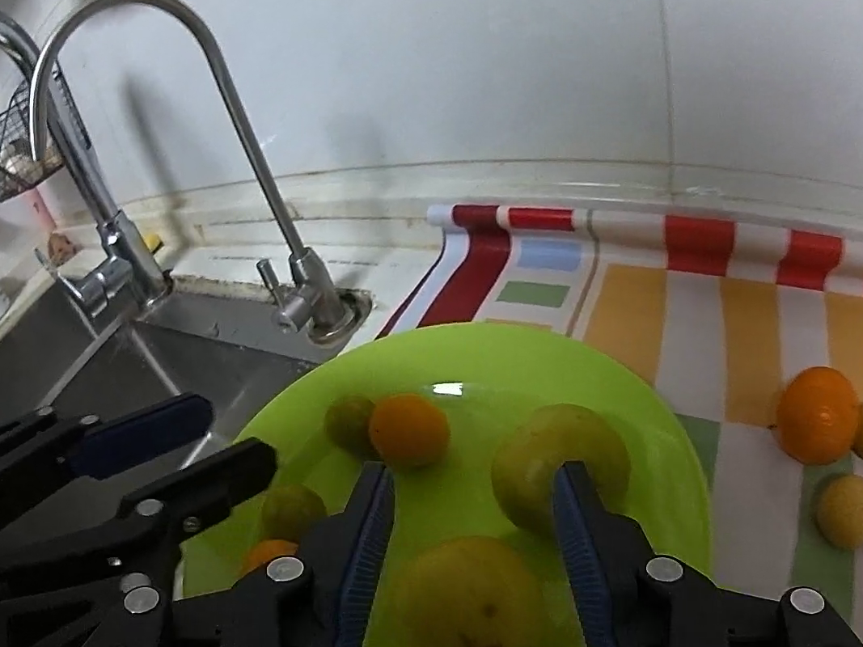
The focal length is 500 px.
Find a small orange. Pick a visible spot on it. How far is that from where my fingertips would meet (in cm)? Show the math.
Where the fingertips would meet: pixel (477, 476), depth ≈ 12.9 cm
Small orange: pixel (405, 428), depth ≈ 20.8 cm
Ahead = object depth - fingertip depth = 20.8 - 12.9 = 7.9 cm
Right of the fingertips ≈ -3.0 cm
Down from the fingertips ≈ 0.1 cm
Total distance = √(ahead² + right² + down²) = √(7.9² + (-3.0)² + 0.1²) = 8.5 cm
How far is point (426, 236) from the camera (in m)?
0.364
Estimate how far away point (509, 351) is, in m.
0.244
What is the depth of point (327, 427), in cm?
23.1
